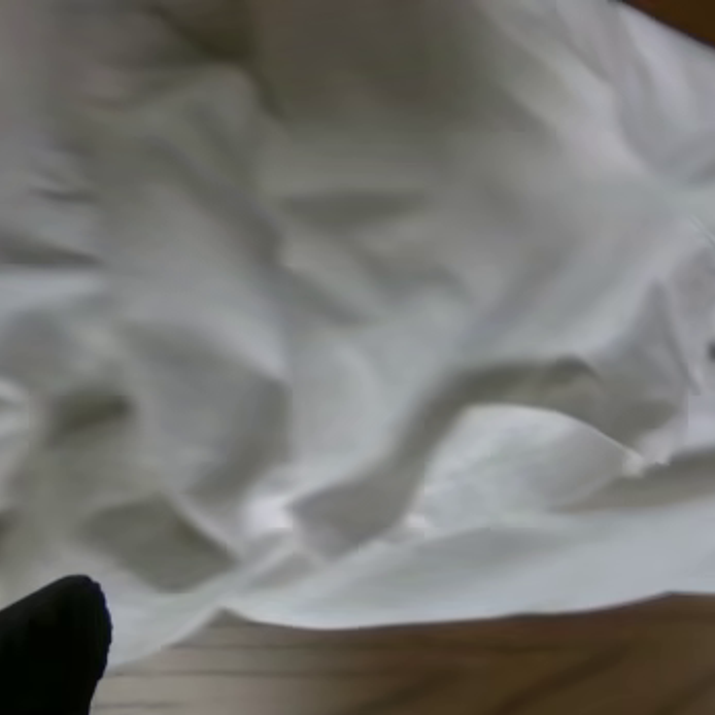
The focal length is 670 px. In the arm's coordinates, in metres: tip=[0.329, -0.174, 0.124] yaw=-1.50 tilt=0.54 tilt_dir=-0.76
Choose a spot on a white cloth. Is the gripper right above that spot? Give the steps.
White cloth: pixel (248, 351)
Going straight down, the gripper lands at: (278, 453)
Error right in the image ≈ -0.007 m
Error up in the image ≈ 0.029 m
Image right, in the arm's axes = (cos(yaw), sin(yaw)) = (cos(-1.50), sin(-1.50)) = (0.071, -0.997)
Image up, in the arm's axes = (-sin(yaw), cos(yaw)) = (0.997, 0.071)
Move = error right × image right + error up × image up = -0.007 × (0.071, -0.997) + 0.029 × (0.997, 0.071) = (0.028, 0.009) m
New position = tip + move = (0.329, -0.174) + (0.028, 0.009) = (0.357, -0.165) m
Distance to move = √(0.028² + 0.009²) = 0.029 m
Lined up (within 0.02 m)? 0.029 ≥ 0.02, so no
